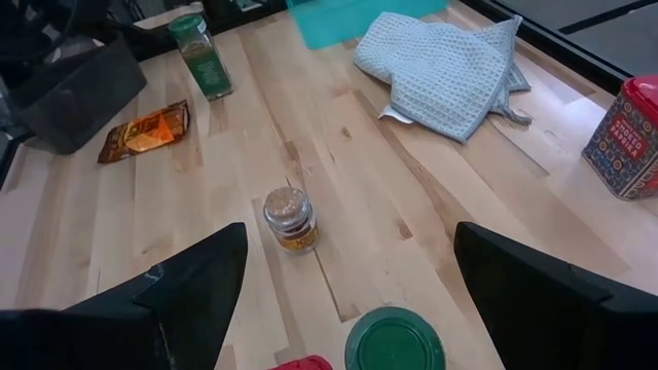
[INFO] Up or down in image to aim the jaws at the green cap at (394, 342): down
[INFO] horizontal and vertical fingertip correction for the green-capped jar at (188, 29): 18.5 cm left, 9.1 cm up
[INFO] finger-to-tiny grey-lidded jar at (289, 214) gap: 16.6 cm
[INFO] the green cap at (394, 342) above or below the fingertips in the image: below
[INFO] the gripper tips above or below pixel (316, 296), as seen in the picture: above
